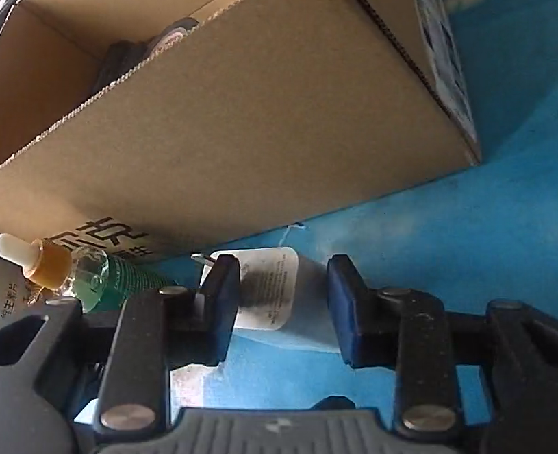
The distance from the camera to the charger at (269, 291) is 5.7 inches.
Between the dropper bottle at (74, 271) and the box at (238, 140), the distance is 4.1 inches.
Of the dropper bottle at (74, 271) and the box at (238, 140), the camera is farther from the dropper bottle.
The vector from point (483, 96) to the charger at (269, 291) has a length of 4.8 inches.
